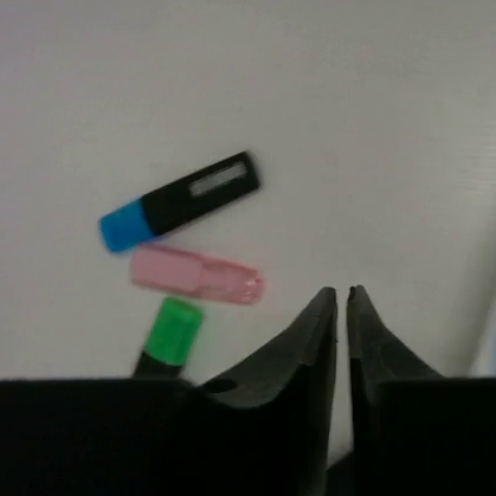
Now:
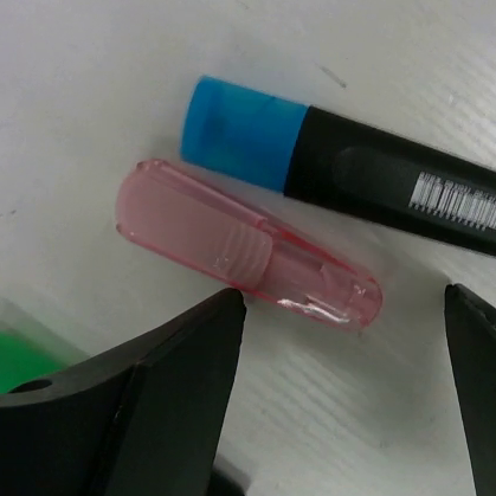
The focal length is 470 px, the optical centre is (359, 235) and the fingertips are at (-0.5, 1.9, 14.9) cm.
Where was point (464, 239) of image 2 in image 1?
[230, 194]
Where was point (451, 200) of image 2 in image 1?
[210, 182]
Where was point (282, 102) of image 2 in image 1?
[131, 204]
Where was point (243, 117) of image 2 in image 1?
[120, 221]
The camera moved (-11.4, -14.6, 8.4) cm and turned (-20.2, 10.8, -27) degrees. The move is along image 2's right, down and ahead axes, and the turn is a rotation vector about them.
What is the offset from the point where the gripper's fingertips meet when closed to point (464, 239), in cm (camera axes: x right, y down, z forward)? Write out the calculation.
Same point in image 1: (230, 194)
Lens distortion: small
Corrected for the turn = (230, 194) rotated by (20.2, -10.8, 27) degrees = (191, -82)
Parallax in y = -82 - 239 = -321 px
Pixels from centre = -82 - 235 = -317 px
Depth = (focal length · move down - pixels from centre · move ahead) / parallax = (470 · (-14.6) - (-317) · 8.4) / (-321) = (-6862 - (-2662.8)) / (-321) = -4199.2 / (-321) = 13.1 cm
Right of the camera = (x - centre x) · depth / focal length = (464 - 359) · 13.1 / 470 = 2.9 cm
Down from the camera = (y - centre y) · depth / focal length = (239 - 235) · 13.1 / 470 = 0.1 cm
Offset = (right, down, depth) - fingertips = (2.9, 0.1, 13.1) - (-0.5, 1.9, 14.9) = (3.4, -1.8, -1.8) cm
Between the fingers? no
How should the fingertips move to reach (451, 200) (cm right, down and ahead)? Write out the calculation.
Same point in image 1: (210, 182)
Lens distortion: small
Corrected for the turn = (210, 182) rotated by (20.2, -10.8, 27) degrees = (173, -112)
Parallax in y = -112 - 200 = -312 px
Pixels from centre = -112 - 235 = -347 px
Depth = (focal length · move down - pixels from centre · move ahead) / parallax = (470 · (-14.6) - (-347) · 8.4) / (-312) = (-6862 - (-2914.8)) / (-312) = -3947.2 / (-312) = 12.7 cm
Right of the camera = (x - centre x) · depth / focal length = (451 - 359) · 12.7 / 470 = 2.5 cm
Down from the camera = (y - centre y) · depth / focal length = (200 - 235) · 12.7 / 470 = -0.9 cm
Offset = (right, down, depth) - fingertips = (2.5, -0.9, 12.7) - (-0.5, 1.9, 14.9) = (3.0, -2.8, -2.2) cm
Between the fingers? no
